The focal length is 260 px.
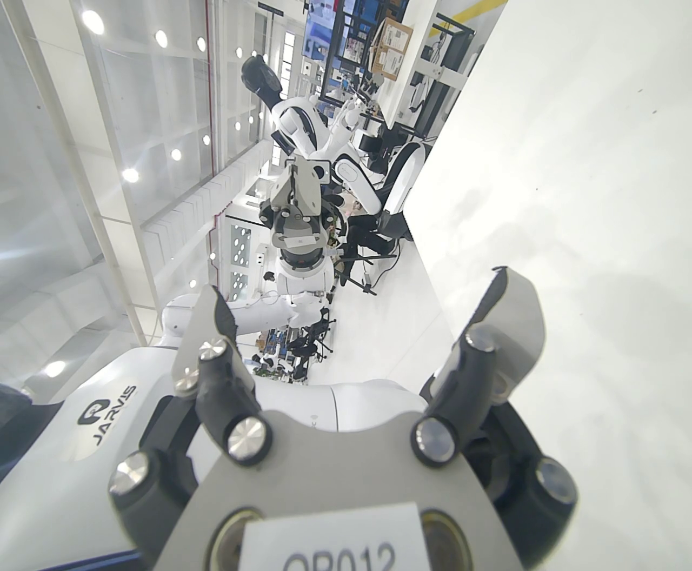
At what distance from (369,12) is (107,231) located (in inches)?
175.98

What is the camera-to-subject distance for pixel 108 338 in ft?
13.124

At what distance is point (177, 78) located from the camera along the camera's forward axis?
152.87 inches

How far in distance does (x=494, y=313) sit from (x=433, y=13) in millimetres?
1461

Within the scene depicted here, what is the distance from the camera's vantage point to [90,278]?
11.501 ft

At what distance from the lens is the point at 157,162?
12.859 feet

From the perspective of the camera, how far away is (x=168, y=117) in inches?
153.61

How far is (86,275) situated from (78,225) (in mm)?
726

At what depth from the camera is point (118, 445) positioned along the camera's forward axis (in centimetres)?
27.5

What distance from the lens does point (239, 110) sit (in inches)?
206.09

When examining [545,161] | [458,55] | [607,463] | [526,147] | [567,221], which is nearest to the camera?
[607,463]

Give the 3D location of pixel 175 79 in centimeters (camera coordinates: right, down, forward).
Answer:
(-282.8, -309.6, 386.5)

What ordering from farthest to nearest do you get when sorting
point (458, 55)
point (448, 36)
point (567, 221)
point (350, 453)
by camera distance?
point (448, 36)
point (458, 55)
point (567, 221)
point (350, 453)

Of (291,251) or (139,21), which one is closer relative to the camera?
(291,251)

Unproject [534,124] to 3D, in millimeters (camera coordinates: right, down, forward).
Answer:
(216, -173, 287)

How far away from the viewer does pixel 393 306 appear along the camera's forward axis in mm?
2261

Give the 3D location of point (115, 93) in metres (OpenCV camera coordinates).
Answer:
(-3.013, -2.273, 3.053)

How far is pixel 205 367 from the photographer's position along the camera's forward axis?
0.074 m

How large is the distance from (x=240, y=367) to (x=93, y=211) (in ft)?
15.112

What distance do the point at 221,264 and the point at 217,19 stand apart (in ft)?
14.654

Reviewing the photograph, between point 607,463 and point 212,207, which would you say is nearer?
point 607,463

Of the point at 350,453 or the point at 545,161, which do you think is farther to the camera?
the point at 545,161

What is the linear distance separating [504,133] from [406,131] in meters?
2.269
